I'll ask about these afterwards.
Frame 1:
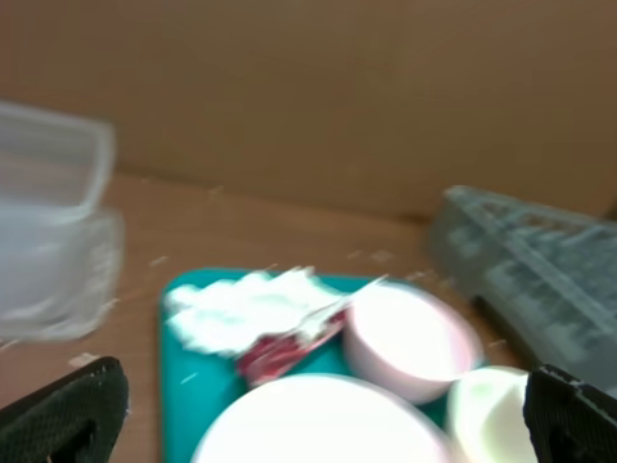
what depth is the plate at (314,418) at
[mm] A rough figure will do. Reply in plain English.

Its depth is about 297 mm.

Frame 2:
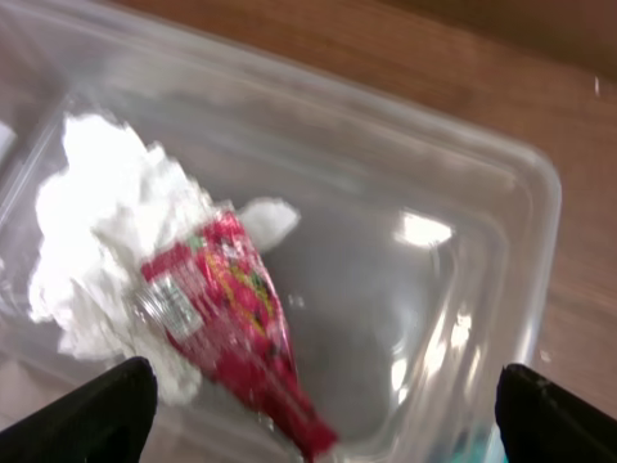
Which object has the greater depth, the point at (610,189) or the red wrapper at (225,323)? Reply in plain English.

It's the point at (610,189).

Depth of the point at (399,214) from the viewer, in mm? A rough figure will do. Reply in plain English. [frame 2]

About 280 mm from the camera.

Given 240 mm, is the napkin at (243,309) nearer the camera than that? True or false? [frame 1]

False

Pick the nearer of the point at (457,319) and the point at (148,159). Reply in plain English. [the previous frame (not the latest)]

The point at (457,319) is nearer.

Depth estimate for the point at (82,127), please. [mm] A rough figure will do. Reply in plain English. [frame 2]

Looks like 277 mm.

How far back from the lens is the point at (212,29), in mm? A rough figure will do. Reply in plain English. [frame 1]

514 mm or so.

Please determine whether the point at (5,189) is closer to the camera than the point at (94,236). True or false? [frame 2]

False

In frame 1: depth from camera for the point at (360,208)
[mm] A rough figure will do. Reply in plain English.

713 mm from the camera.

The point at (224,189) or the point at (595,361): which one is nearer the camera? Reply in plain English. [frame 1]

Looks like the point at (595,361).

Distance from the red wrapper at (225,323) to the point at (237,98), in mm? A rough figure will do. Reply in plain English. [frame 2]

Just about 124 mm.

